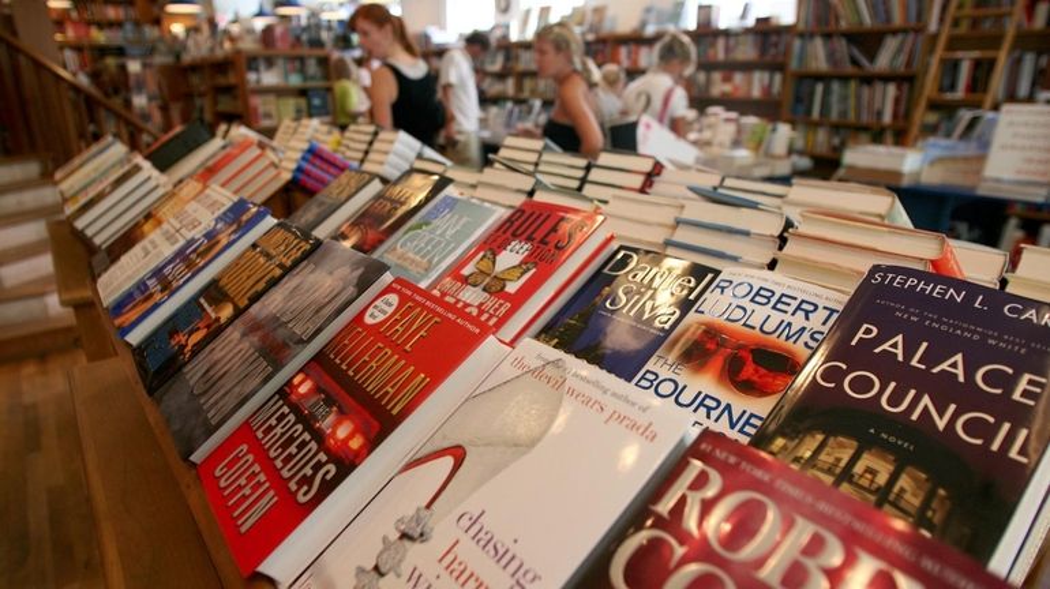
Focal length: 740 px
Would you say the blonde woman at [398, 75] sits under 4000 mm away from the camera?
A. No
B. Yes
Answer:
B
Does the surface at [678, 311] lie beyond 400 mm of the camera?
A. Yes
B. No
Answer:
A
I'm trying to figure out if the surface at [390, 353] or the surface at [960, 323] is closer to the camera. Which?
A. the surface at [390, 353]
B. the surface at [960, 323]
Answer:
B
